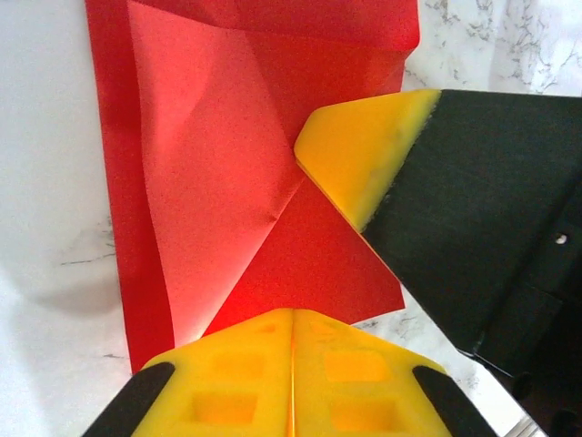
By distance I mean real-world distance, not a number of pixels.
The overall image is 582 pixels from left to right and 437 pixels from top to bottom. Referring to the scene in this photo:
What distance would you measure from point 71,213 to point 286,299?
7.2cm

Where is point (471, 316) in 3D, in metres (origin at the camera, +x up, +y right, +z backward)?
(-0.020, 0.037, -0.071)

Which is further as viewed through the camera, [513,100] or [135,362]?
[135,362]

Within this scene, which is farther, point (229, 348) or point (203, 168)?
point (203, 168)

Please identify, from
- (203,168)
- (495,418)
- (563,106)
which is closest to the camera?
(563,106)

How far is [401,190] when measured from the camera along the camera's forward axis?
0.078 metres

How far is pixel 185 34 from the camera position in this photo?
0.262 feet

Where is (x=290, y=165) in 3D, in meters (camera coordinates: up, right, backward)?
(0.015, 0.000, -0.107)

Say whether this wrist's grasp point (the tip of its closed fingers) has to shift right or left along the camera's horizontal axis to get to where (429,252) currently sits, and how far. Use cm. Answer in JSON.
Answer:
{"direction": "right", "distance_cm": 2.8}

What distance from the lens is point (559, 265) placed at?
0.067 meters

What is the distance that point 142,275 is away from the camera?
9.1 cm

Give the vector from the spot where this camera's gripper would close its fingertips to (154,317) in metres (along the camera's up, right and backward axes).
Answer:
(0.003, -0.038, -0.001)

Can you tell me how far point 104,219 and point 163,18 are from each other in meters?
0.047

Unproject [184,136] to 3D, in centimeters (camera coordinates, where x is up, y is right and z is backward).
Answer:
(2.0, -2.6, -8.7)

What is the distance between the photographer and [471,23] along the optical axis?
14.0 cm

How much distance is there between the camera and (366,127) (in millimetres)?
86

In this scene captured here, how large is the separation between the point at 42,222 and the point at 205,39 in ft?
0.178

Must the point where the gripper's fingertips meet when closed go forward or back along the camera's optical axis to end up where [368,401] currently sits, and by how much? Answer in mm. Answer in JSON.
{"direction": "back", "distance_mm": 38}

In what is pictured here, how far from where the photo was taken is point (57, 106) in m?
0.071

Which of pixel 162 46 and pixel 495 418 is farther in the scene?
pixel 495 418

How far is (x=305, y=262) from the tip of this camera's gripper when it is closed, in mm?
32

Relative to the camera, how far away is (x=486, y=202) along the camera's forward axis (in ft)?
0.234

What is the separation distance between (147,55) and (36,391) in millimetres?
83

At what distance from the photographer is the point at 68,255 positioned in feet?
0.262

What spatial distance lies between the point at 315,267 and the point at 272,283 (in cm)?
1.8

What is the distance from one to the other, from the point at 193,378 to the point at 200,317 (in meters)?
0.047

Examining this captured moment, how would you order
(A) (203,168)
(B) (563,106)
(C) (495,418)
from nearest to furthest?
(B) (563,106) < (A) (203,168) < (C) (495,418)
